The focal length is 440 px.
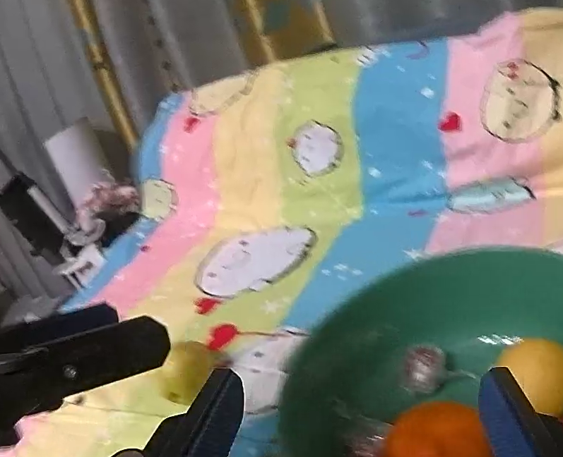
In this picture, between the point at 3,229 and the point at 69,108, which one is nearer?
the point at 69,108

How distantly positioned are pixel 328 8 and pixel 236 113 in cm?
45.6

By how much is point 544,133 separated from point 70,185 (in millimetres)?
1290

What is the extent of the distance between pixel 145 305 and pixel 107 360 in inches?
18.20

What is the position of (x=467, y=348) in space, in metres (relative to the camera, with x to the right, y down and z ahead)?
(0.129, 0.085, 0.278)

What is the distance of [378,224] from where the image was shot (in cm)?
51.5

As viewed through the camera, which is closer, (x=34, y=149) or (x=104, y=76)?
(x=104, y=76)

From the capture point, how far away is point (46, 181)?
158.0 centimetres

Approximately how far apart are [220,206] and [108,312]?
0.479 meters

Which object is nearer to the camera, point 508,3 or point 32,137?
point 508,3

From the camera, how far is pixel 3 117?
1508 mm

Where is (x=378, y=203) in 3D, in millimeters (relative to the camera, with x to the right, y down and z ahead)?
(127, -34, 565)

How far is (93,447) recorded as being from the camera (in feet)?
1.197

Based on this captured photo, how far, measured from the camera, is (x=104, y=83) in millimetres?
1235

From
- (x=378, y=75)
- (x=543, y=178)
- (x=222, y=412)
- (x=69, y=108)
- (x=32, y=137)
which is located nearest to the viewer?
(x=222, y=412)

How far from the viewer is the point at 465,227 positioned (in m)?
0.431

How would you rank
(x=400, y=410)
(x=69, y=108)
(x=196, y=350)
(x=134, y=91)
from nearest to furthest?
(x=400, y=410), (x=196, y=350), (x=134, y=91), (x=69, y=108)

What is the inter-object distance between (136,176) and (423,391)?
69.0cm

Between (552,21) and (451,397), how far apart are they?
1.364ft

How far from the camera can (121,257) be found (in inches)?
28.25

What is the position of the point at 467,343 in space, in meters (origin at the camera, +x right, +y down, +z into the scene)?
(0.129, 0.081, 0.279)

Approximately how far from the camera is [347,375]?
278mm

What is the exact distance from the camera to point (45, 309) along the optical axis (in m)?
1.891
